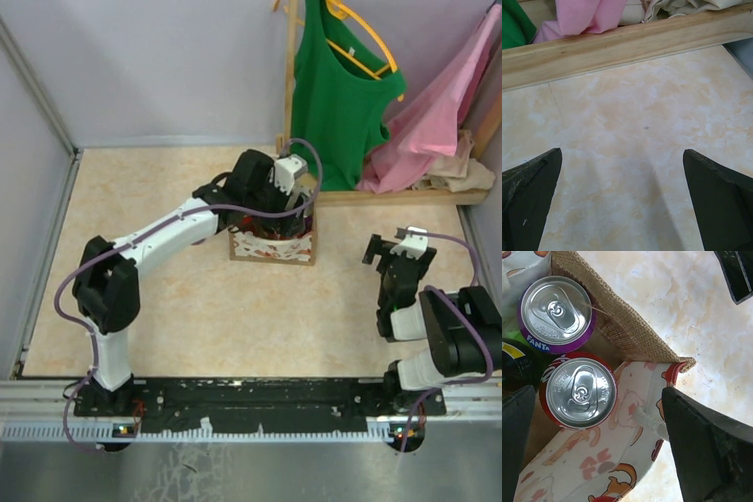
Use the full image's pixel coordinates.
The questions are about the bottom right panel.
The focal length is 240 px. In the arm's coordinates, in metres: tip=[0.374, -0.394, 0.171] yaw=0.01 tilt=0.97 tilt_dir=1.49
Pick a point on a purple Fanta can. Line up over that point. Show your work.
Purple Fanta can: pixel (556, 314)
Where the gripper would land: (592, 391)
Offset right in the image ≈ -0.028 m
Offset up in the image ≈ 0.058 m
Image right, in the arm's axes = (cos(yaw), sin(yaw)) = (cos(0.01), sin(0.01)) = (1.000, 0.010)
Image up, in the arm's axes = (-sin(yaw), cos(yaw)) = (-0.010, 1.000)
Move = offset right · image right + offset up · image up = -0.028 · (1.000, 0.010) + 0.058 · (-0.010, 1.000) = (-0.029, 0.058) m
New position = tip + move = (0.374, -0.394) + (-0.029, 0.058) = (0.345, -0.336) m
Distance to move = √((-0.029)² + 0.058²) = 0.065 m
Already lined up (within 0.02 m)? 0.065 ≥ 0.02, so no
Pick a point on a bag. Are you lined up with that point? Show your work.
Bag: pixel (601, 466)
Where the gripper would land: (592, 391)
Offset right in the image ≈ 0.007 m
Offset up in the image ≈ -0.058 m
Image right, in the arm's axes = (cos(yaw), sin(yaw)) = (cos(0.01), sin(0.01)) = (1.000, 0.010)
Image up, in the arm's axes = (-sin(yaw), cos(yaw)) = (-0.010, 1.000)
Move = offset right · image right + offset up · image up = 0.007 · (1.000, 0.010) + (-0.058) · (-0.010, 1.000) = (0.008, -0.058) m
New position = tip + move = (0.374, -0.394) + (0.008, -0.058) = (0.382, -0.452) m
Distance to move = √(0.008² + (-0.058)²) = 0.059 m
Lined up (within 0.02 m)? 0.059 ≥ 0.02, so no
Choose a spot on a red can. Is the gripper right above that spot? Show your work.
Red can: pixel (580, 392)
Where the gripper would land: (592, 391)
Offset right in the image ≈ -0.010 m
Offset up in the image ≈ -0.001 m
Image right, in the arm's axes = (cos(yaw), sin(yaw)) = (cos(0.01), sin(0.01)) = (1.000, 0.010)
Image up, in the arm's axes = (-sin(yaw), cos(yaw)) = (-0.010, 1.000)
Move = offset right · image right + offset up · image up = -0.010 · (1.000, 0.010) + (-0.001) · (-0.010, 1.000) = (-0.010, -0.001) m
New position = tip + move = (0.374, -0.394) + (-0.010, -0.001) = (0.364, -0.395) m
Distance to move = √((-0.010)² + (-0.001)²) = 0.010 m
Lined up (within 0.02 m)? 0.010 < 0.02, so yes
